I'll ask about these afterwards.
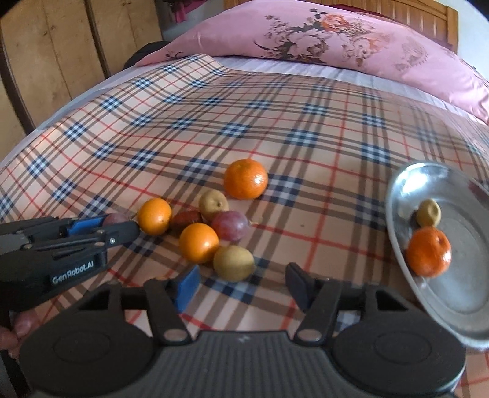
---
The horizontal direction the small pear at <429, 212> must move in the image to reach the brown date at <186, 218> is left.
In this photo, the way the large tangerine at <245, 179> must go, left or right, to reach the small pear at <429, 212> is right.
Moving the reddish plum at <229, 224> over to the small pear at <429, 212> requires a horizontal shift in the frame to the right.
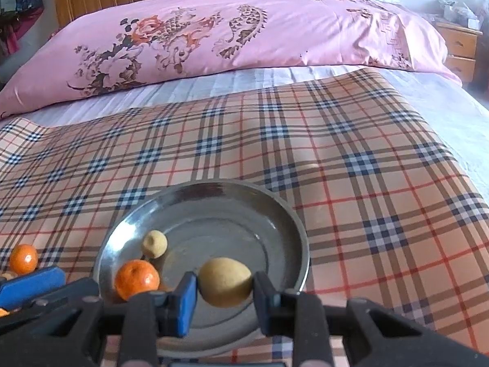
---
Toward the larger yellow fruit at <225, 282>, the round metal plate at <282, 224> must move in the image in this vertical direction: down.
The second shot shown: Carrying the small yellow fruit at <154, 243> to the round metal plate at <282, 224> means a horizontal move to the right in the frame.
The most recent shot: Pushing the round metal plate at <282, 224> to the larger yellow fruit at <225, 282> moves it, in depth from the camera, closer
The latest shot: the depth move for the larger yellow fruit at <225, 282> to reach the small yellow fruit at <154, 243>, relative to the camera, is farther
